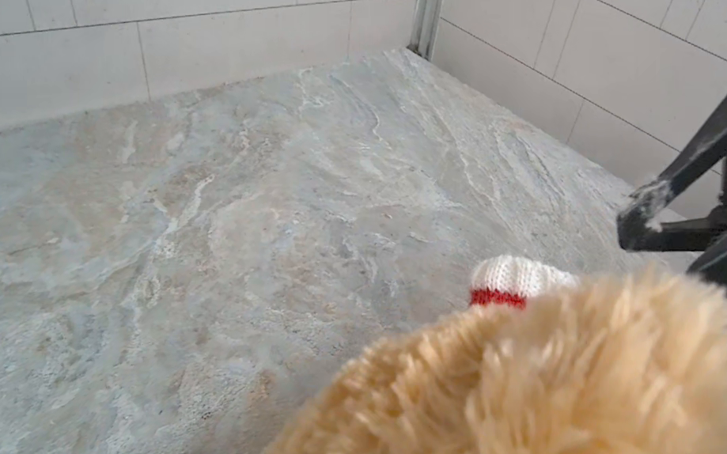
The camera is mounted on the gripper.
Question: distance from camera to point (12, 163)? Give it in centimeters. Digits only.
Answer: 55.6

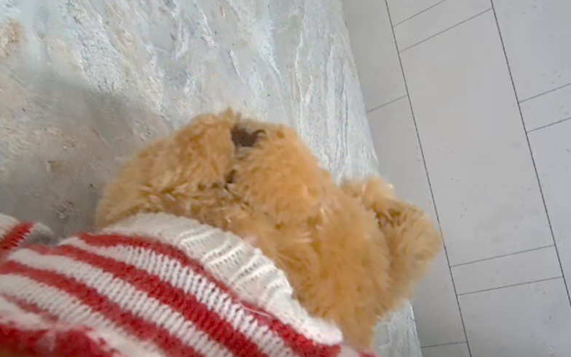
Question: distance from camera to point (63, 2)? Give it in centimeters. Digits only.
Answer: 26.7

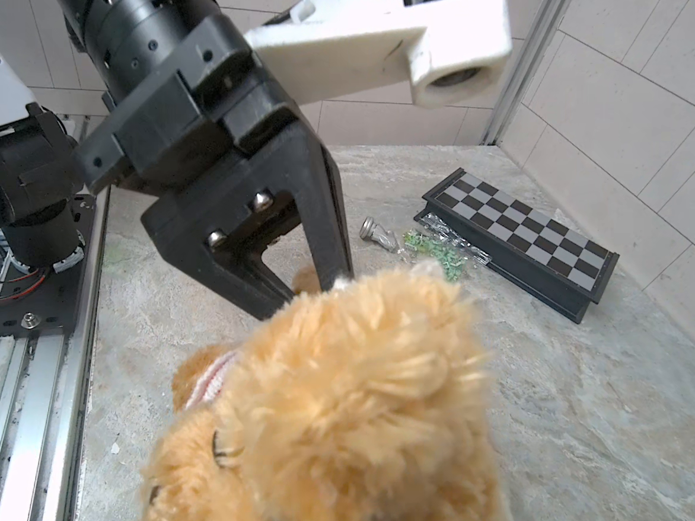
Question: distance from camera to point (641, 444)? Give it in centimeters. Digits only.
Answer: 43.1

